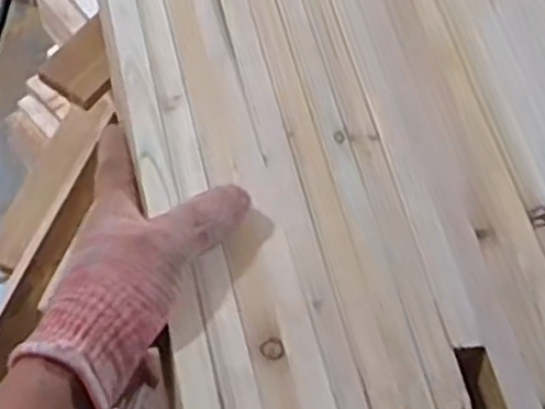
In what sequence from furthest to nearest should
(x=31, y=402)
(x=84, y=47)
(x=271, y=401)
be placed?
(x=84, y=47) → (x=271, y=401) → (x=31, y=402)

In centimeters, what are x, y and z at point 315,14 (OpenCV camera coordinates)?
(2.8, -12.8, 54.4)

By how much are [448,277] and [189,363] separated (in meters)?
0.156

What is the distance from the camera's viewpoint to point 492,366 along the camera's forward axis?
448 mm

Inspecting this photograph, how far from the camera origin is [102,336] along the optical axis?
0.380 m

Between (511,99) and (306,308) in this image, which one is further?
(511,99)

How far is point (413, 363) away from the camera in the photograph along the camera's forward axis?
17.06 inches

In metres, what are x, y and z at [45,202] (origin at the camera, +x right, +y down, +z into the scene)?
(-0.185, -0.001, 0.632)

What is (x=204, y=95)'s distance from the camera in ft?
1.608

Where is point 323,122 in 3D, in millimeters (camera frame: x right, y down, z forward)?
(30, -50, 500)

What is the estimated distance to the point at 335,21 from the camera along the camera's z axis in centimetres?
54.6

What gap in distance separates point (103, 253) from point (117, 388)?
0.223 ft

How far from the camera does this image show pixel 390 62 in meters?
0.539

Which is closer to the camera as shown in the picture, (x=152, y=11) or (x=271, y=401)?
(x=271, y=401)

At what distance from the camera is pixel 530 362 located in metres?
0.451

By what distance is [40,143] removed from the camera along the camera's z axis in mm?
689

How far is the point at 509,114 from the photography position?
534 mm

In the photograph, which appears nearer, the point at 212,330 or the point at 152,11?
the point at 212,330

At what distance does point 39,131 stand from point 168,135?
0.886ft

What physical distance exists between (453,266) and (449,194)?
0.158 ft

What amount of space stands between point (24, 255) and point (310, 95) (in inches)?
10.08

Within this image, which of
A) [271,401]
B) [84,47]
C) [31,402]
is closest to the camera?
[31,402]

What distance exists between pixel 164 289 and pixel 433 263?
0.522 ft
